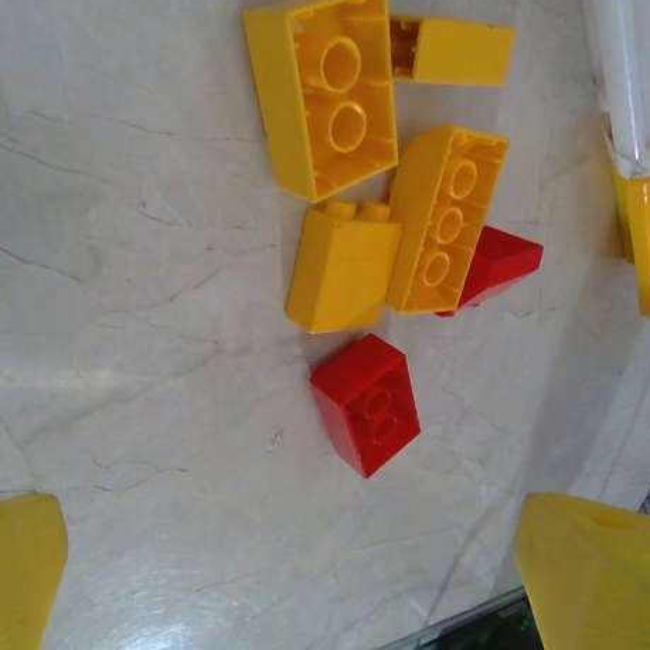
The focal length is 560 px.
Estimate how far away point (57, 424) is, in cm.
16.0
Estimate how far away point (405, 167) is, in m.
0.187
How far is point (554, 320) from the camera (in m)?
0.314
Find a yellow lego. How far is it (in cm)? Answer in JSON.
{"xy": [320, 58], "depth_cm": 13.6}
